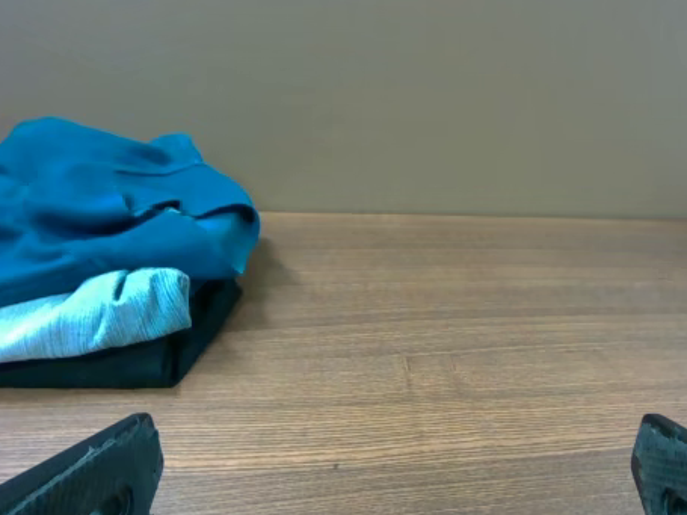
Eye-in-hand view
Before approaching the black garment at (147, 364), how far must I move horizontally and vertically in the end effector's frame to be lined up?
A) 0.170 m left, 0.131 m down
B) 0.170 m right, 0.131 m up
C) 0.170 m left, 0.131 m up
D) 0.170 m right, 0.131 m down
A)
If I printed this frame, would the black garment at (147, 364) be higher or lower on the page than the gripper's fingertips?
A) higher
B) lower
A)
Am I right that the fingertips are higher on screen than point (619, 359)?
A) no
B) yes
A)
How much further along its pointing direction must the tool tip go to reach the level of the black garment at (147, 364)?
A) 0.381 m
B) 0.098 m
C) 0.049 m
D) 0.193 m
D)
